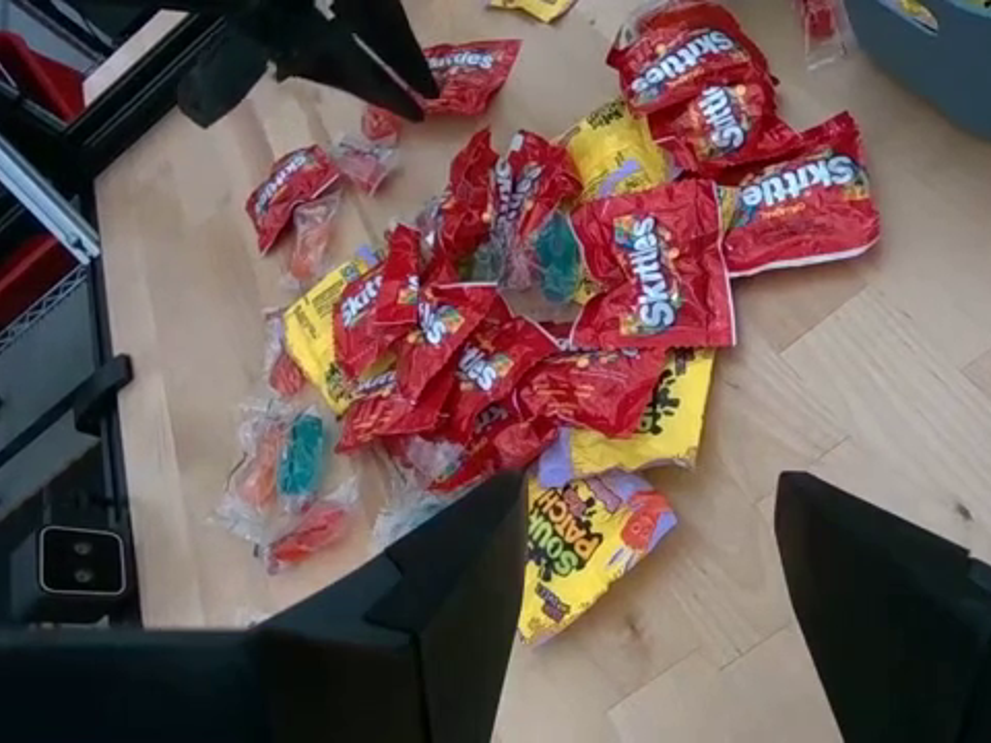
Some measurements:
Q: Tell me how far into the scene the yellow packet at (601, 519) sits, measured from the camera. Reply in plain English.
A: Its depth is about 27.5 centimeters.
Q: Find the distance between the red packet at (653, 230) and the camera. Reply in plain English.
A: Its depth is about 30.8 centimeters.
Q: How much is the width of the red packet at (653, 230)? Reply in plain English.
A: Something like 6.3 centimeters.
